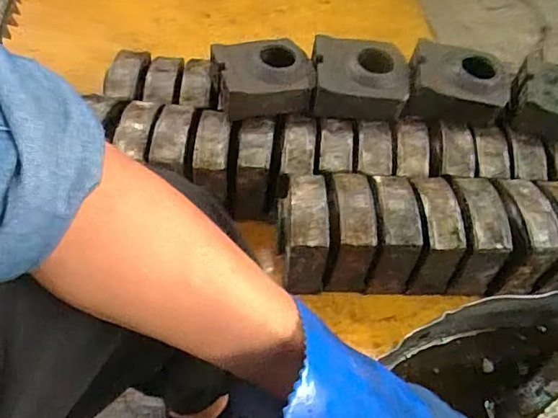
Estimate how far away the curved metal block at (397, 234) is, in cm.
93.8
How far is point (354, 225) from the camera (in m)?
0.898
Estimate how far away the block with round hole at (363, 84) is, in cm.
101.2
